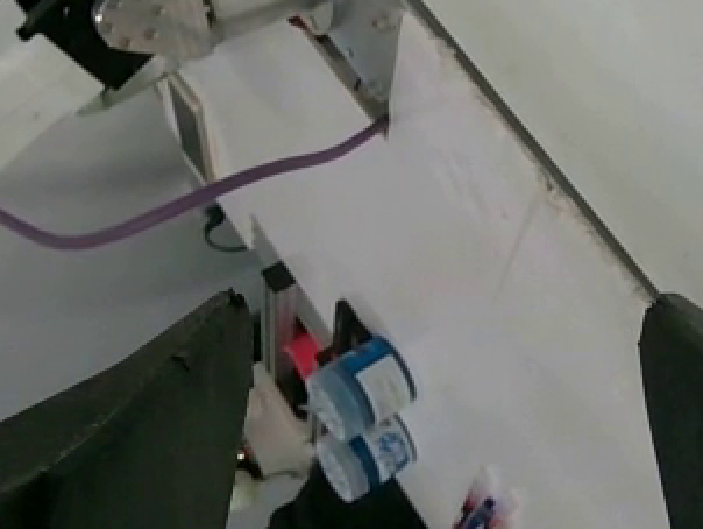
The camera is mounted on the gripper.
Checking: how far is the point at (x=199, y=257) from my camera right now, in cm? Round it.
That's 164cm.
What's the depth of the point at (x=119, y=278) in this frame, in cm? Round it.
About 157cm from the camera.
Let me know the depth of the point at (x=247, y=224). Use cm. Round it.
The point at (x=247, y=224) sits about 104cm away.
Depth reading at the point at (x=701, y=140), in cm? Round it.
Roughly 33cm.
